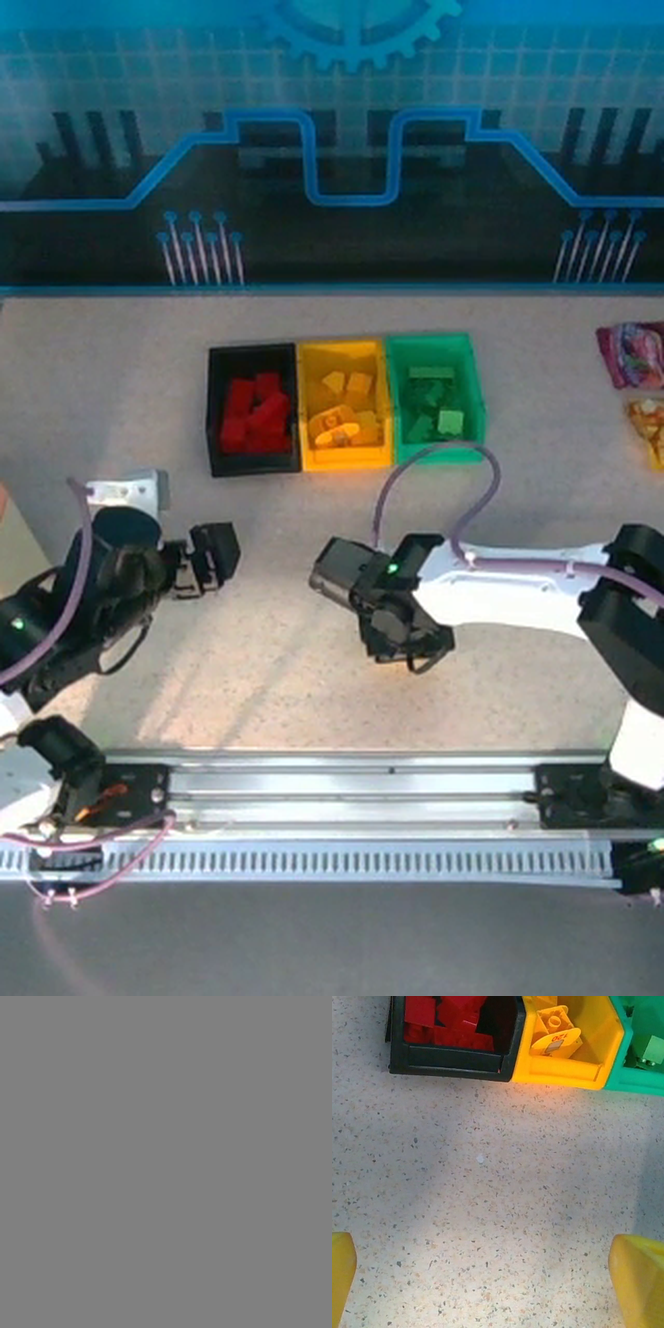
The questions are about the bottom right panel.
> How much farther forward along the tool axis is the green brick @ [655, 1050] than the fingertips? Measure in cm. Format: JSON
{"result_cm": 33}
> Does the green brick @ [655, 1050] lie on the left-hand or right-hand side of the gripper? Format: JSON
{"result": "right"}
